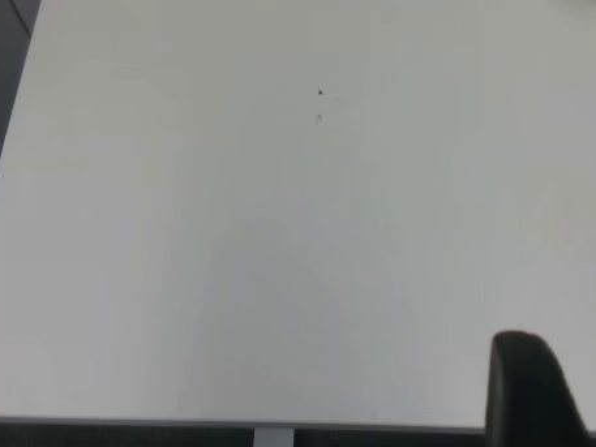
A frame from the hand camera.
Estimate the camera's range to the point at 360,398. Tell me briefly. Looking through the camera, the point at 360,398 is about 47.6 centimeters away.
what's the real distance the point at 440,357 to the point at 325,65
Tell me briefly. The 3D distance between the point at 440,357 and the point at 325,65 comes to 22.9 centimeters.
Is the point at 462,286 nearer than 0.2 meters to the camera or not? No.
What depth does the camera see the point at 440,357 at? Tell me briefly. The camera is separated from the point at 440,357 by 48.2 centimeters.
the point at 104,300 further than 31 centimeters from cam Yes.
